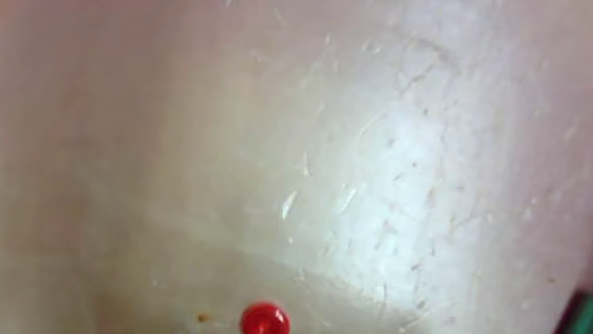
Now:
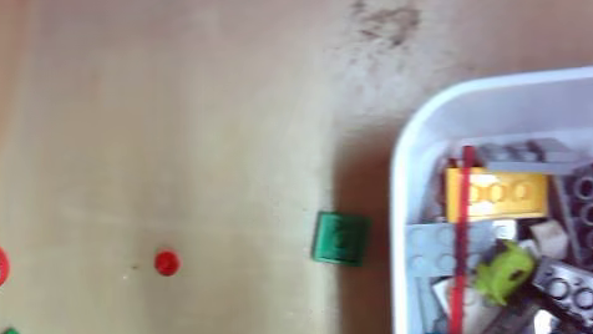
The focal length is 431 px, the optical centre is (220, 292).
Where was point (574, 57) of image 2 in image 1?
out of view
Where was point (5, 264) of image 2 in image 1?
moved
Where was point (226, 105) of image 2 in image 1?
out of view
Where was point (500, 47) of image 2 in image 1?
out of view
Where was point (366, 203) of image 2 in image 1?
out of view
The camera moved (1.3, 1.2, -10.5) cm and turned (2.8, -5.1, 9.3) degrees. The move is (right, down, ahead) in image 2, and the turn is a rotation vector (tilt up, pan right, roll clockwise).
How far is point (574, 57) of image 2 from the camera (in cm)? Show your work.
Match in image 1: out of view, so can't triangulate
Depth by eye ~ 13.4 cm
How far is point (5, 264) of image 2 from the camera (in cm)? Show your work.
Match in image 1: it moved, so can't triangulate
Depth by eye ~ 15.9 cm
